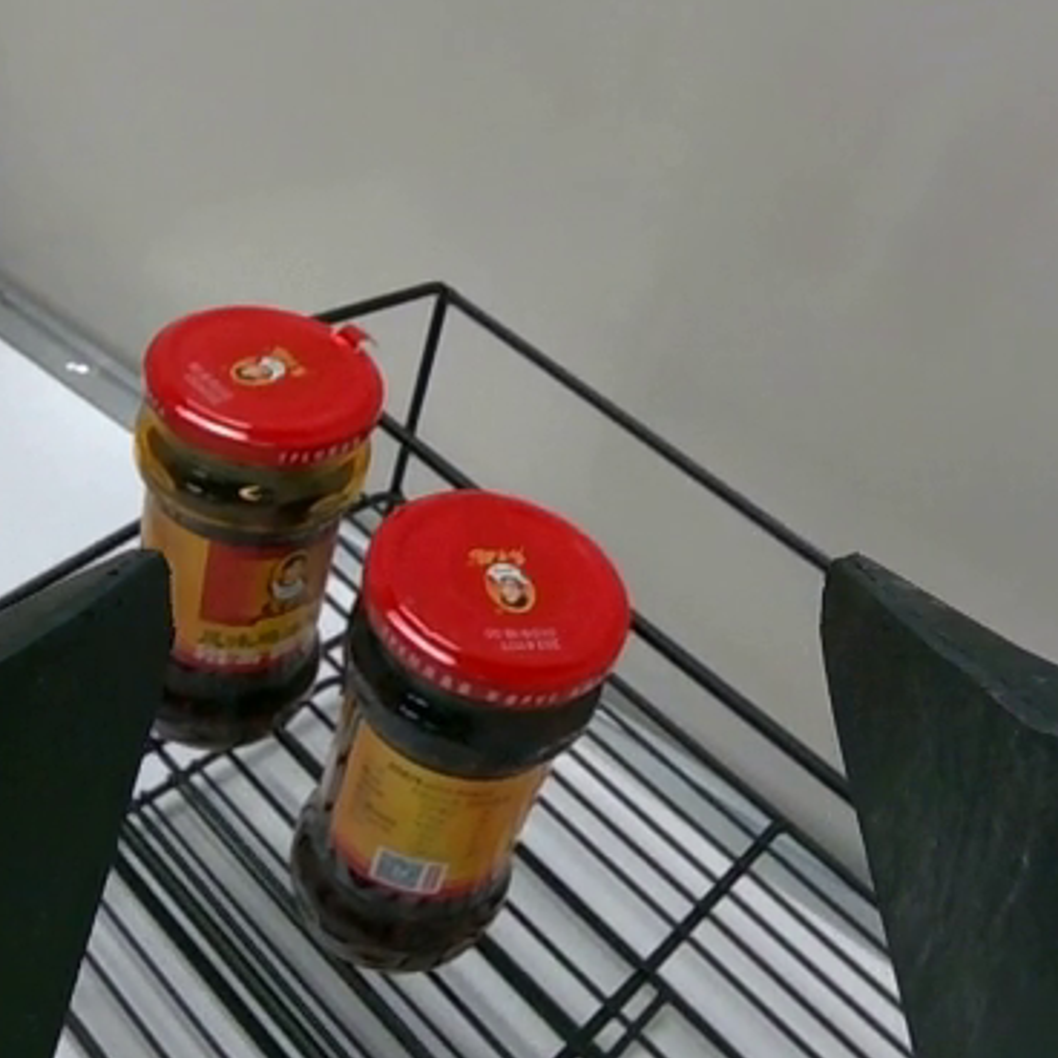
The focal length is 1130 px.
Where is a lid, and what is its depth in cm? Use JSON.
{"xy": [493, 599], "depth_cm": 26.7}
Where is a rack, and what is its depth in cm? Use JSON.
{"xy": [685, 973], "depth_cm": 49.9}
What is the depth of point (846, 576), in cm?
13.8
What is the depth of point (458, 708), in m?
0.256
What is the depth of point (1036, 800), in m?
0.084
